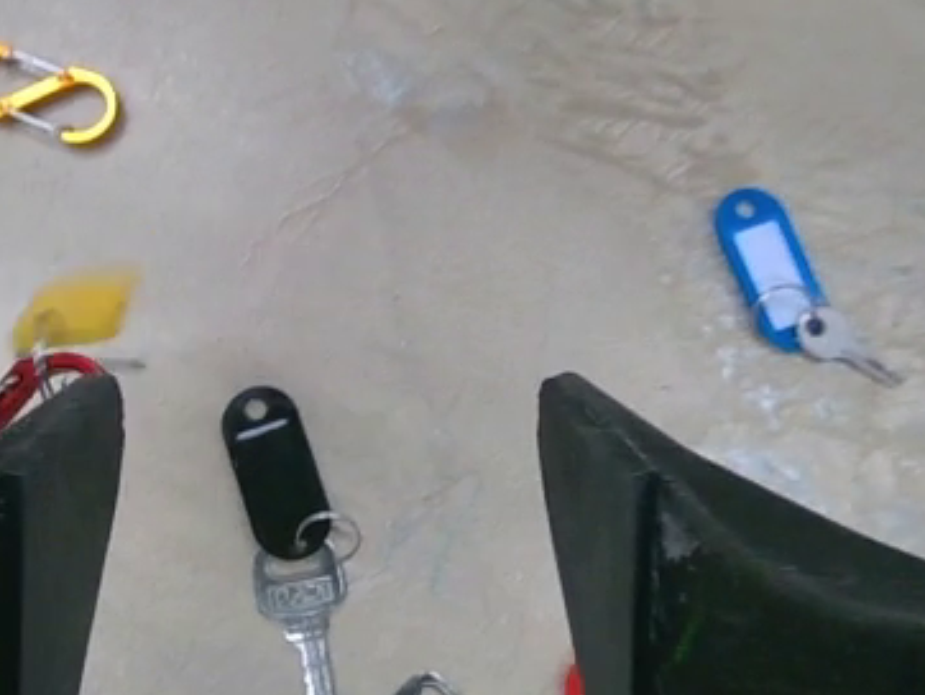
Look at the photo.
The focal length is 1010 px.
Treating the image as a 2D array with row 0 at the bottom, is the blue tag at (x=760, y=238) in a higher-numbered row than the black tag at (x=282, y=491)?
Yes.
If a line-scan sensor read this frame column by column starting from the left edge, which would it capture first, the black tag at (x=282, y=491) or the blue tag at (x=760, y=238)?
The black tag.
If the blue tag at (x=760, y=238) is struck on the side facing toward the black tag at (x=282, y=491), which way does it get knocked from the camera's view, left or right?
Right.
